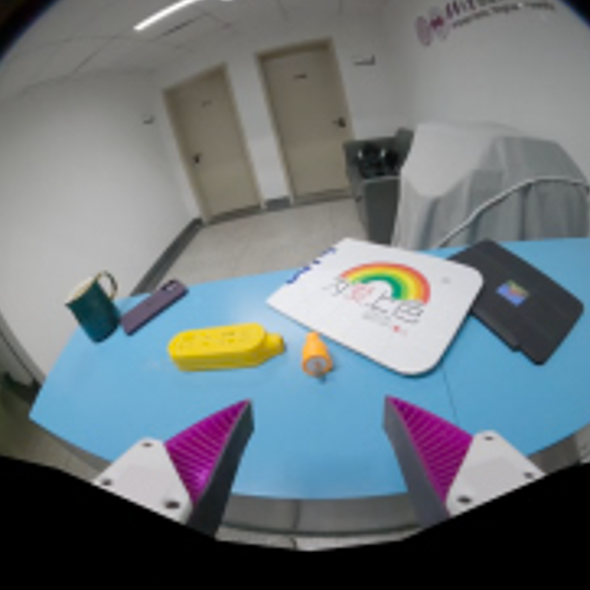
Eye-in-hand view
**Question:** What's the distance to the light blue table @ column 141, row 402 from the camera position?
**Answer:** I'd say 35.4 centimeters.

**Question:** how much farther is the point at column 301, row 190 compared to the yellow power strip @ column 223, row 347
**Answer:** Depth difference is 313.9 centimeters.

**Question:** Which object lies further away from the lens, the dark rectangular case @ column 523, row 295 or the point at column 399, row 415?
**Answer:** The dark rectangular case @ column 523, row 295 is further.

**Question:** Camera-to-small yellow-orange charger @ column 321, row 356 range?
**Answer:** Maybe 32.1 centimeters.

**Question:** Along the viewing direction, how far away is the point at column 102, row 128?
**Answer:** Approximately 189.4 centimeters.

